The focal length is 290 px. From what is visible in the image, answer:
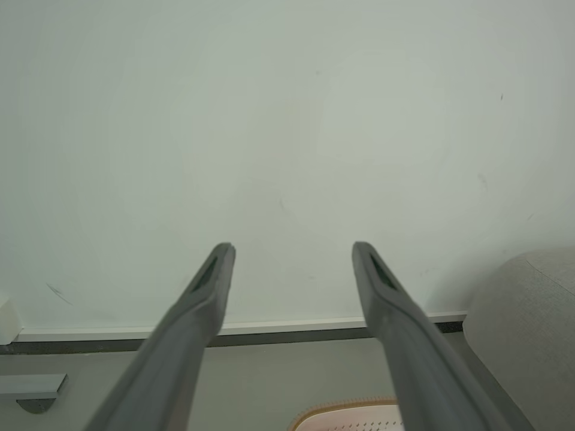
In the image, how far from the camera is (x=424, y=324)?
6.8 centimetres

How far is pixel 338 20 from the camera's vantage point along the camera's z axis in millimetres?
466

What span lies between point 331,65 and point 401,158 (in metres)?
0.22

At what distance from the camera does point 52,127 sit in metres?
0.47

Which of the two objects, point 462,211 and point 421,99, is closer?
point 421,99

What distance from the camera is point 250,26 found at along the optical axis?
0.45 meters

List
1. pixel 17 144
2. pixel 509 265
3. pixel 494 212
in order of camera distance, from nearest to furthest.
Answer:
pixel 17 144
pixel 509 265
pixel 494 212

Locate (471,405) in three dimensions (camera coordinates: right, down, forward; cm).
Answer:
(3.3, 3.4, 5.0)

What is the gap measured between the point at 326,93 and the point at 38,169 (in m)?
0.52

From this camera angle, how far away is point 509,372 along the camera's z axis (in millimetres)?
509

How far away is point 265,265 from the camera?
63.0cm

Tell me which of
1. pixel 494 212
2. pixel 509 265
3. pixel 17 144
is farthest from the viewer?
pixel 494 212

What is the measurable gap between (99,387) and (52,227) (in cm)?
34.5

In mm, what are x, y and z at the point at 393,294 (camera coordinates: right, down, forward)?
(29, 22, 78)

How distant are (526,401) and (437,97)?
0.56 meters

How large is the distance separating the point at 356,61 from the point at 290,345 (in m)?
0.64

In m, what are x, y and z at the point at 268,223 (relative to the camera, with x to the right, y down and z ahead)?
(-0.038, 0.017, 0.591)

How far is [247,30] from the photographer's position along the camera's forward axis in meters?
0.46

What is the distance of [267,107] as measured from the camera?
1.654ft

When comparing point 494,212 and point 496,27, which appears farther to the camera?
point 494,212

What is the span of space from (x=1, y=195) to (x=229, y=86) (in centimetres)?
45.4

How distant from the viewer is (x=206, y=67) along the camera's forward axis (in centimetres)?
46.8
